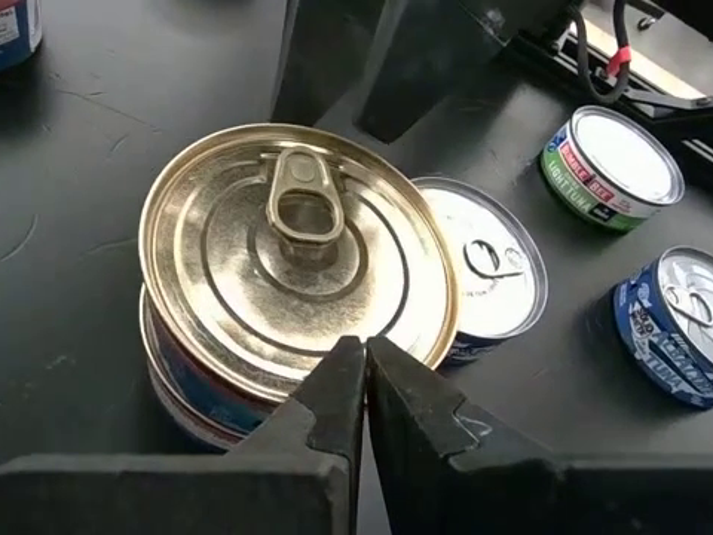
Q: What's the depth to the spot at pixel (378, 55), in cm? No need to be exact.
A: 11 cm
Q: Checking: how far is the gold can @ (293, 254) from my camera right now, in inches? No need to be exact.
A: 5 in
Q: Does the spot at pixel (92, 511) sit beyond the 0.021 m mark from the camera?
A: yep
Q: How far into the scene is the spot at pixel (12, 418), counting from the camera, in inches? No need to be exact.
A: 6 in
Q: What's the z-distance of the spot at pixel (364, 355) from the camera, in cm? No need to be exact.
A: 9 cm
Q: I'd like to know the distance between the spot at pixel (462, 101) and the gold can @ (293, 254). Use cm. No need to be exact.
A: 27 cm
